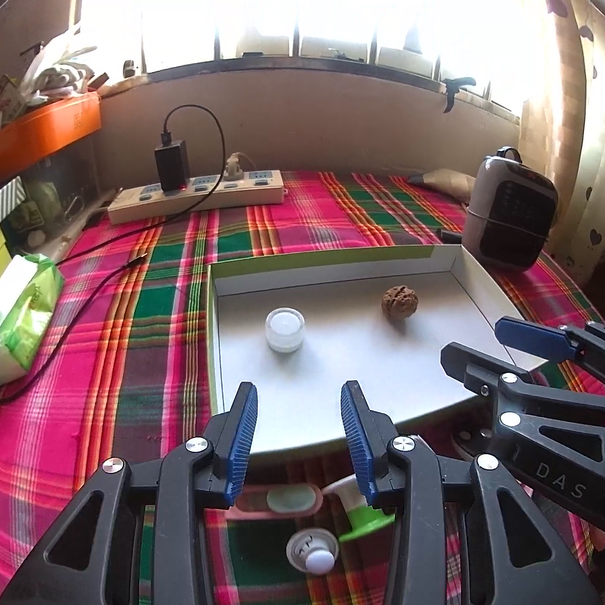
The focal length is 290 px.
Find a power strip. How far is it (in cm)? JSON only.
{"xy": [260, 187], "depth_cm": 34.4}
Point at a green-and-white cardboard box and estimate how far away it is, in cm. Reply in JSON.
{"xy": [338, 288], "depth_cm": 24.3}
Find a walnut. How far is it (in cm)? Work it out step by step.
Pixel: (399, 301)
Edge pixels: (399, 285), (399, 319)
Apparent span = 319 − 285 = 34 px
Real span ≈ 2.6 cm
Depth = focal length × real span ÷ apparent span = 290 × 2.6 ÷ 34 = 22.2 cm
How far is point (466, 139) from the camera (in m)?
0.44
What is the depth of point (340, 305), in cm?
23.0
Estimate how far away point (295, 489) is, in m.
0.12
